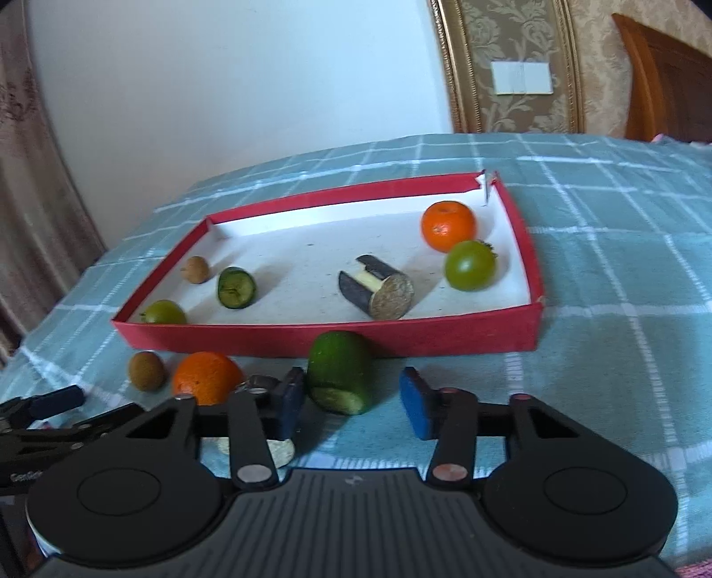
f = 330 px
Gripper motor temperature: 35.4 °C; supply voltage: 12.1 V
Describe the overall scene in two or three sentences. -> A black robotic gripper is in the foreground above a blue cloth with white lines. In front of it is a shallow red-edged tray with a white interior, holding several pieces of produce, with more pieces lying outside it. A pale wall, a curtain and patterned wall panelling are visible in the background.
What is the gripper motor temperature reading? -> 35.4 °C
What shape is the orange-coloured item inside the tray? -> Round, like a ball
i need the depth for pixel column 301, row 447
[mm] -> 150
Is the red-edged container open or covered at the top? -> It is open at the top, so its contents can be seen.
